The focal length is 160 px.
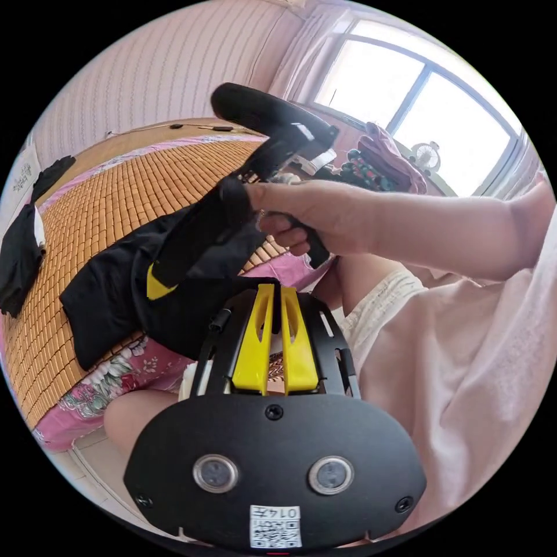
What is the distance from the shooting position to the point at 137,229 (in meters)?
0.28

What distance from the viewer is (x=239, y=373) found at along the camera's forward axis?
0.06 m

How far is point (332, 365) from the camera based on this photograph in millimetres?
67

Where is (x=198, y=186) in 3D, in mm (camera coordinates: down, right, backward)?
(-310, -259, -429)

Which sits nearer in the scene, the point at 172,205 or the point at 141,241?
the point at 141,241

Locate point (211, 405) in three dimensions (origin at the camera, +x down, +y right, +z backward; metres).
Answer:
(0.043, -0.024, -0.045)

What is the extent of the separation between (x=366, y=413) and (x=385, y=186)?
74.7 centimetres

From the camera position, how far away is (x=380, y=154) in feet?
1.45

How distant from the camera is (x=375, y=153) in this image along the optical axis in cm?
45.9

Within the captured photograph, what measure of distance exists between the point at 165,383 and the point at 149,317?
5.48 inches

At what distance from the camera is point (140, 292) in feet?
0.73

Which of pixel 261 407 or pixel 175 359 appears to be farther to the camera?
pixel 175 359

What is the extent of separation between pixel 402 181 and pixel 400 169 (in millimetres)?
48

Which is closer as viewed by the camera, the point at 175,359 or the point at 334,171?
the point at 175,359

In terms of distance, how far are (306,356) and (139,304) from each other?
0.28 metres

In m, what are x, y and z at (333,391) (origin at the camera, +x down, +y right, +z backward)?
(0.044, 0.022, -0.056)

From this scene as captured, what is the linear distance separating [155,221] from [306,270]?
0.40 m

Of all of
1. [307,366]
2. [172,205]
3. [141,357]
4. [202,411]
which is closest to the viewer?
[202,411]

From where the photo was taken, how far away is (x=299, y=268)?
405 millimetres

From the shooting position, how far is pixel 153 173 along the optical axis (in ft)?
1.34

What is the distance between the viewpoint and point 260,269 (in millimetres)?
342

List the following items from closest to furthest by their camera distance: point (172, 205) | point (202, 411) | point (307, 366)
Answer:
point (202, 411)
point (307, 366)
point (172, 205)

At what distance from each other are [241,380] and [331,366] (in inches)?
1.57
